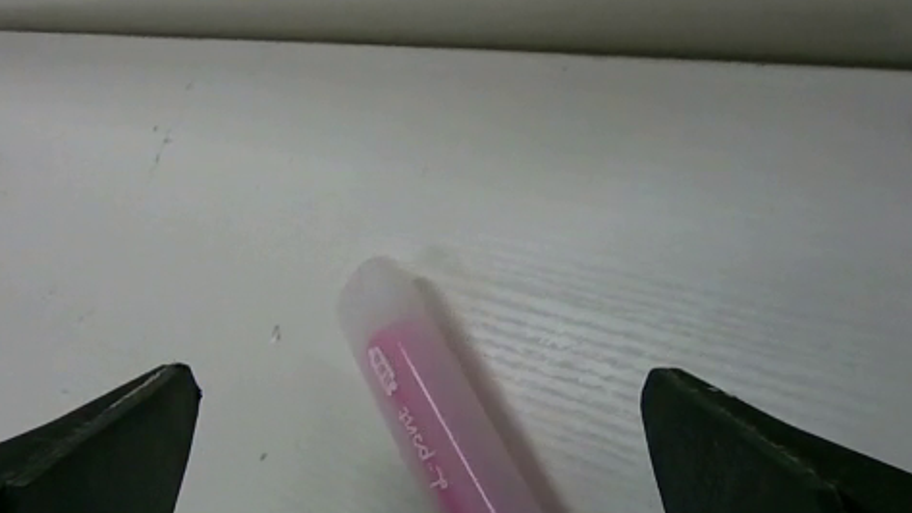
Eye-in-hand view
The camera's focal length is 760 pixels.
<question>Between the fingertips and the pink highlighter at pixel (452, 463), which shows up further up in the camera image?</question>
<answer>the fingertips</answer>
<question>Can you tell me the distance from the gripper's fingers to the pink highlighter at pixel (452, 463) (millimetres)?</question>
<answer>20</answer>
